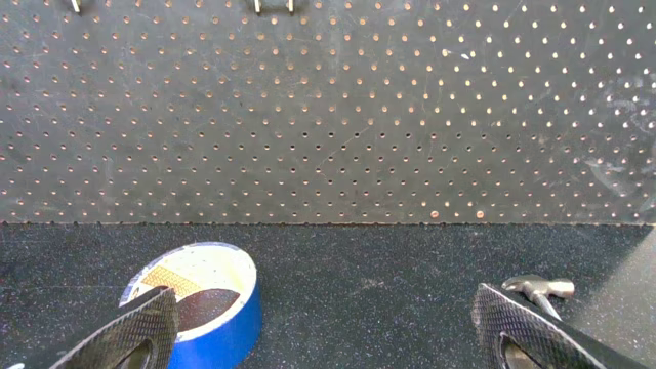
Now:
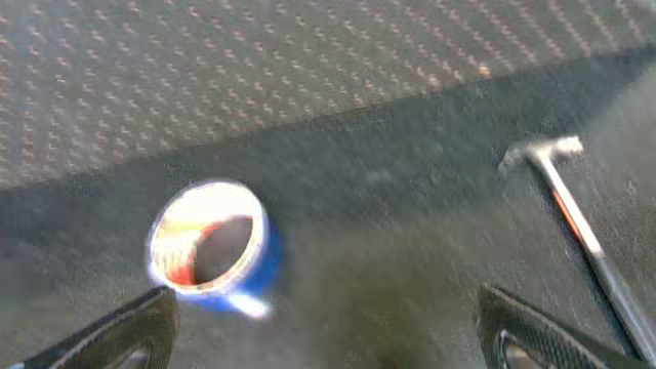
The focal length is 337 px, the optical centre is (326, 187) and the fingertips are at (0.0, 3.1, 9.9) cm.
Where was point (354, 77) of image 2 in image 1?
[364, 194]
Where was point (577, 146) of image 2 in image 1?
[571, 287]
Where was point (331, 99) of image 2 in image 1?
[341, 210]
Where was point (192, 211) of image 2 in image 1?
[185, 267]
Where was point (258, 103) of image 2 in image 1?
[276, 198]
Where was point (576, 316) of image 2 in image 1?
out of view
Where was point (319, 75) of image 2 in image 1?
[335, 185]
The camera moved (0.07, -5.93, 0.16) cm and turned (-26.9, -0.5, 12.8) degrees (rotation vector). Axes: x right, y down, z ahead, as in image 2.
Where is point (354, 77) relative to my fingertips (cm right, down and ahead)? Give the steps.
Match in image 1: (364, 194)
Lens distortion: small
Without the rotation = (364, 194) rotated by (26.9, 0.5, -12.8) degrees = (353, 15)
Parallax in y = 15 − 77 = -62 px
Pixels from centre = 15 − 187 = -172 px
Depth = (focal length × move down − pixels from centre × move ahead) / parallax = (337 × (-5.93) − (-172) × 0.16) / (-62) = (-1998.41 − (-27.52)) / (-62) = -1970.89 / (-62) = 31.8 cm
Right of the camera = (x − centre x) × depth / focal length = (354 − 326) × 31.8 / 337 = 2.6 cm
Down from the camera = (y − centre y) × depth / focal length = (77 − 187) × 31.8 / 337 = -10.4 cm
Offset = (right, down, depth) − fingertips = (2.6, -10.4, 31.8) − (0.0, 3.1, 9.9) = (2.6, -13.5, 21.9) cm
If I closed now, would that point be between the fingertips? no
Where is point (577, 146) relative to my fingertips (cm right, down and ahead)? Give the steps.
Match in image 1: (571, 287)
Lens distortion: small
Without the rotation = (571, 287) rotated by (26.9, 0.5, -12.8) degrees = (577, 68)
Parallax in y = 68 − 146 = -78 px
Pixels from centre = 68 − 187 = -119 px
Depth = (focal length × move down − pixels from centre × move ahead) / parallax = (337 × (-5.93) − (-119) × 0.16) / (-78) = (-1998.41 − (-19.04)) / (-78) = -1979.37 / (-78) = 25.4 cm
Right of the camera ≈ 19.2 cm
Down from the camera ≈ -3.2 cm
Offset = (right, down, depth) − fingertips = (19.2, -3.2, 25.4) − (0.0, 3.1, 9.9) = (19.2, -6.3, 15.5) cm
If I closed now, would that point be between the fingertips? no
